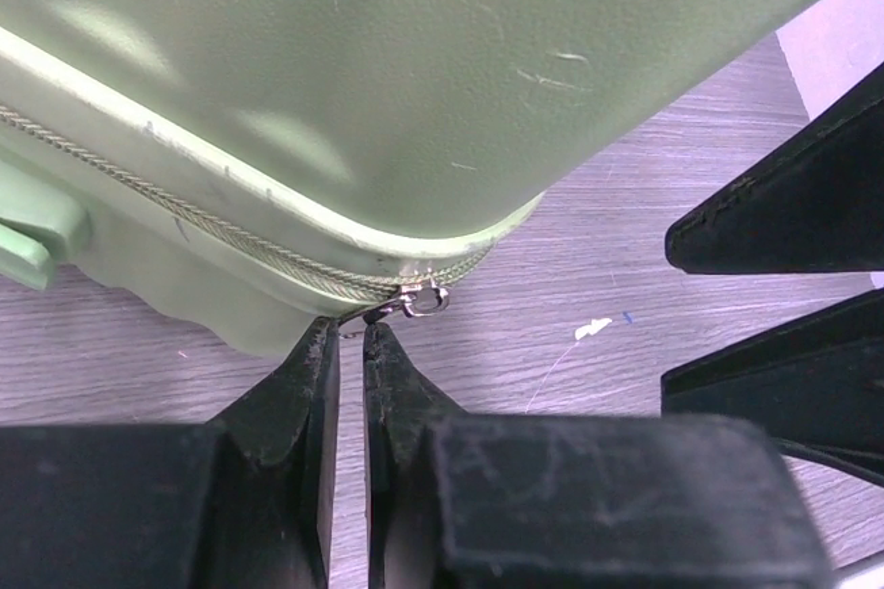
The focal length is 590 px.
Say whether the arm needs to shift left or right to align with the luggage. left
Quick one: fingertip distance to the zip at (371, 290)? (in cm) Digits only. 2.4
